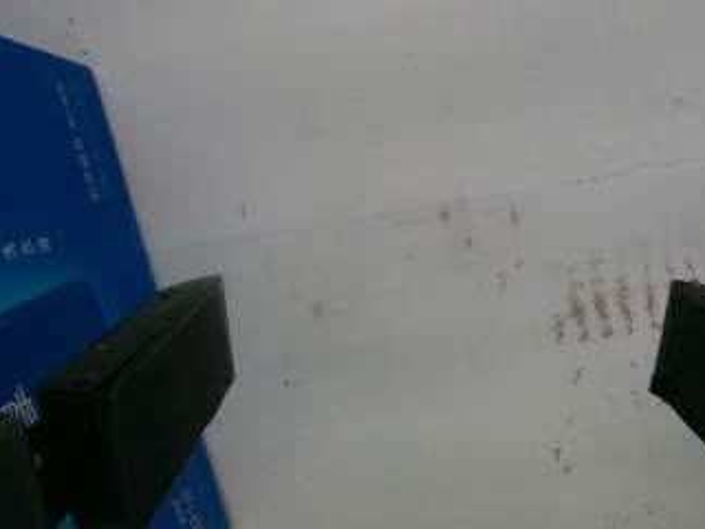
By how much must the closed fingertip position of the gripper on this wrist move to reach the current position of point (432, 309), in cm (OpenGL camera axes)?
(2.0, -1.4, -11.8)

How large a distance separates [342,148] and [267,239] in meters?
0.056

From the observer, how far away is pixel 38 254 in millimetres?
172

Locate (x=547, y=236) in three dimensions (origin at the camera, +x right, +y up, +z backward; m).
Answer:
(0.091, 0.013, -0.216)

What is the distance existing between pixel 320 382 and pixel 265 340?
0.114ft

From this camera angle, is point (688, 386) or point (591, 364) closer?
point (688, 386)

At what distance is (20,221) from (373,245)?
134 mm

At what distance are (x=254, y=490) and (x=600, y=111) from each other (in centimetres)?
25.7

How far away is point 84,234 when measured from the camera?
19.8 centimetres

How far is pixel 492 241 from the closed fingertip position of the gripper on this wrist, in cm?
11.9

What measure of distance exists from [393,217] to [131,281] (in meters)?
0.122

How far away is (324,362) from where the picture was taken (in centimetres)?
24.2

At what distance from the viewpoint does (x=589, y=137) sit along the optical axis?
20.5cm

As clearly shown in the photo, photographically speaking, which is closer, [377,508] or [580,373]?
[580,373]

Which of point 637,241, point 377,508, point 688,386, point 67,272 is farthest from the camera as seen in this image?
point 377,508

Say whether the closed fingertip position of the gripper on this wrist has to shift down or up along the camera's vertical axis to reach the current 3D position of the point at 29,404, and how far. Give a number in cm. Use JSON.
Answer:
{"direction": "down", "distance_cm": 3.6}

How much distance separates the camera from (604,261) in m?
0.215

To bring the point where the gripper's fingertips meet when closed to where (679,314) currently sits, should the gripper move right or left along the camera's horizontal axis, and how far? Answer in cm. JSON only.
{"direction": "right", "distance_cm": 3.7}

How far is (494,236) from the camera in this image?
219 millimetres

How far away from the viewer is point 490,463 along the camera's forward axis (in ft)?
0.799

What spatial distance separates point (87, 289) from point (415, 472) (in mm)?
177

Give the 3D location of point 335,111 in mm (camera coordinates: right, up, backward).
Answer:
(-7, 69, -217)

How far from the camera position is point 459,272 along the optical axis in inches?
8.85

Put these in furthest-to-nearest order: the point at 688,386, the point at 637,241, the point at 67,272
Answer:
the point at 637,241 → the point at 67,272 → the point at 688,386

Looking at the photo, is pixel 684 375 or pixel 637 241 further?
pixel 637 241

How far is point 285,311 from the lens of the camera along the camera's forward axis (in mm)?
239

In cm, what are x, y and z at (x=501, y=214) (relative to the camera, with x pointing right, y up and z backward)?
(6.9, 2.3, -21.7)
